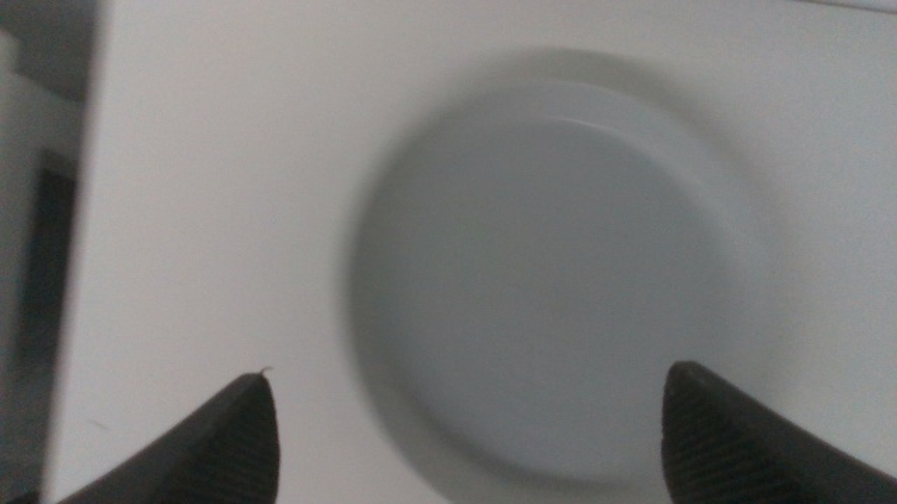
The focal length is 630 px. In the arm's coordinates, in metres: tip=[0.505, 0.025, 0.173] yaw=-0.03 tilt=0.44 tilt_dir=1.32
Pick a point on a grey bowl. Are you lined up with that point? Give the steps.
Grey bowl: pixel (552, 280)
Spot straight below the gripper: (424, 348)
Gap right in the image: about 0.058 m
Gap up in the image: about 0.028 m
Image right, in the arm's axes = (cos(yaw), sin(yaw)) = (cos(-0.03), sin(-0.03)) = (1.000, -0.030)
Image up, in the arm's axes = (-sin(yaw), cos(yaw)) = (0.030, 1.000)
Move = gap right * image right + gap up * image up = 0.058 * (1.000, -0.030) + 0.028 * (0.030, 1.000) = (0.059, 0.026) m
New position = tip + move = (0.505, 0.025) + (0.059, 0.026) = (0.564, 0.051) m
Distance to move = sqrt(0.059^2 + 0.026^2) = 0.064 m
Lined up (within 0.02 m)? 0.064 >= 0.02, so no
